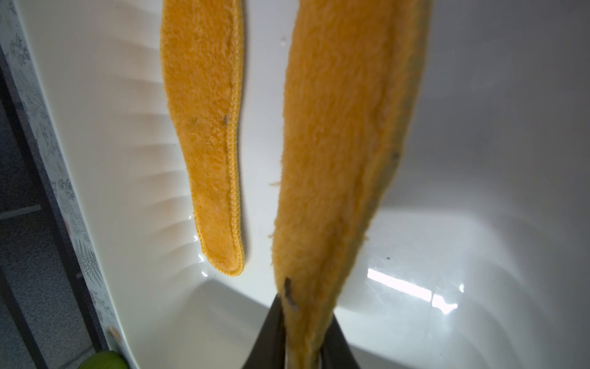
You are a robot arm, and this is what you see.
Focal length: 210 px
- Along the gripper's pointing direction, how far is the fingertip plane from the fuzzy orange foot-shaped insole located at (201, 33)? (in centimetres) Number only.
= 9.1
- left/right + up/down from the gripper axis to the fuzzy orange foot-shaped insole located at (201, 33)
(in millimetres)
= left 61, up 110
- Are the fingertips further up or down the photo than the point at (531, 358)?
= up
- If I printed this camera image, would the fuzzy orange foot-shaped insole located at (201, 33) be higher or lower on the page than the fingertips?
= higher
